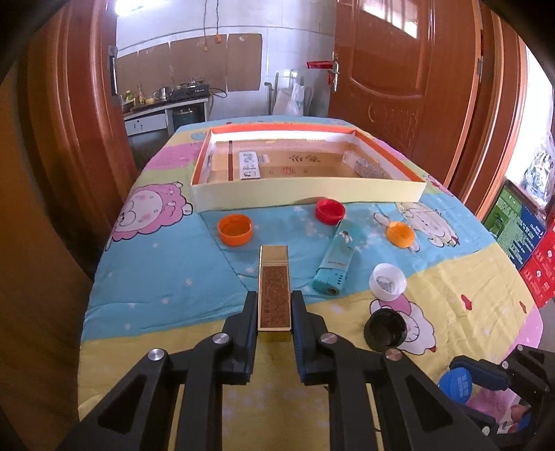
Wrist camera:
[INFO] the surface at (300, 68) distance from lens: 1657 millimeters
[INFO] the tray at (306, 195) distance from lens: 219 millimeters
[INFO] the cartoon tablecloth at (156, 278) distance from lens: 148 millimeters
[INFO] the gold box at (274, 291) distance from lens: 116 millimeters
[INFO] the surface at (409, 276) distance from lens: 161 millimeters
